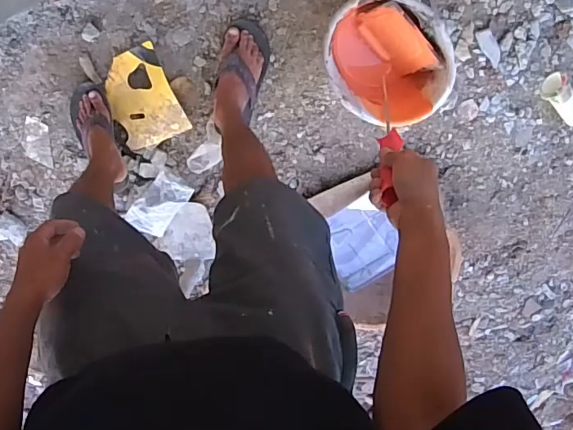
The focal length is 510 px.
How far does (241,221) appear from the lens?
75.5 cm

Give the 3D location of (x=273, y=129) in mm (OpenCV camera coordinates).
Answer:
(-33, -215, 1253)

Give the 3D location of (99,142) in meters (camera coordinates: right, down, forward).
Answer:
(-0.441, -0.162, 1.124)

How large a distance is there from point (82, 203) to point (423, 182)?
52.4cm

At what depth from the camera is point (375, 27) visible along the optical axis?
1.032 metres

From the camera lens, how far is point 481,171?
1297mm

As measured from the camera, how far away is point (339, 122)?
124.1cm

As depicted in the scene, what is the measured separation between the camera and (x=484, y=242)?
145.0 cm

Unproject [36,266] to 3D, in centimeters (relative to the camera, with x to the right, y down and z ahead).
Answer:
(-29.0, 7.2, 54.2)

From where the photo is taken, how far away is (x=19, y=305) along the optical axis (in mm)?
498

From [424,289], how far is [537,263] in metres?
1.244

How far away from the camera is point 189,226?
1366 mm

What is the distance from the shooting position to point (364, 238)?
1.377 meters

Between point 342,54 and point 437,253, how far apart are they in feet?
2.356

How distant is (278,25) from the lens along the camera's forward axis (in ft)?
3.675
